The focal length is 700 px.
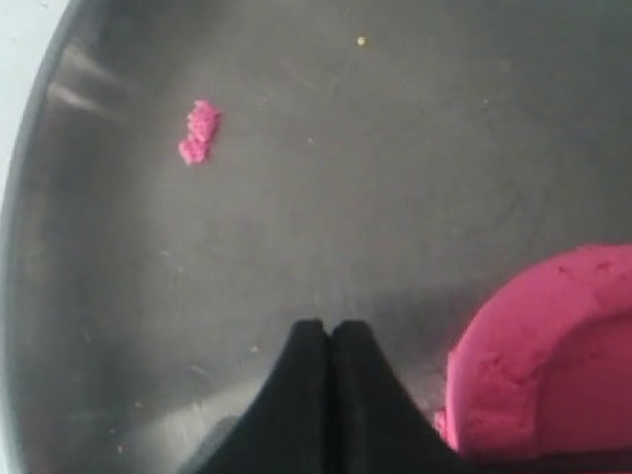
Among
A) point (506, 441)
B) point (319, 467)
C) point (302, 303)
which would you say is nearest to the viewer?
point (319, 467)

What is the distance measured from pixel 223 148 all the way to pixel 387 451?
0.093 m

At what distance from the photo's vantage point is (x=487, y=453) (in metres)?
0.117

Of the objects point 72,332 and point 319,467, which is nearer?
point 319,467

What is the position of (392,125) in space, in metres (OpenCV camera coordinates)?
(0.017, -0.024, 0.153)

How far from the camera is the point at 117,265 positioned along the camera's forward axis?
0.508ft

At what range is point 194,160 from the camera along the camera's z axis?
0.157 metres

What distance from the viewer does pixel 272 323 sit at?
150 millimetres

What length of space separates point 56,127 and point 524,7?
0.349 ft

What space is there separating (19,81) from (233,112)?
56mm

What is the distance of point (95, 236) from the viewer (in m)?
0.156

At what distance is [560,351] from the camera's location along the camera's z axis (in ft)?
0.384

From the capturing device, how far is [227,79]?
0.159 metres

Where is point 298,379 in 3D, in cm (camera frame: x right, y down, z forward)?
(-0.2, 1.9, 9.6)

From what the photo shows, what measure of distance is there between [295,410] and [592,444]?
5.5cm

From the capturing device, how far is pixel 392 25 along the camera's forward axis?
0.155 meters

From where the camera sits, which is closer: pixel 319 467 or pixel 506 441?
pixel 319 467

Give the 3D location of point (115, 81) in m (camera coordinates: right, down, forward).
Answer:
(-0.045, -0.035, 0.159)

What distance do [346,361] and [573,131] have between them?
0.077 m

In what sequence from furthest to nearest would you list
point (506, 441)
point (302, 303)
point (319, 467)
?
point (302, 303) > point (506, 441) > point (319, 467)

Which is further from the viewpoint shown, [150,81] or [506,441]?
[150,81]

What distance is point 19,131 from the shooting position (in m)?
0.165
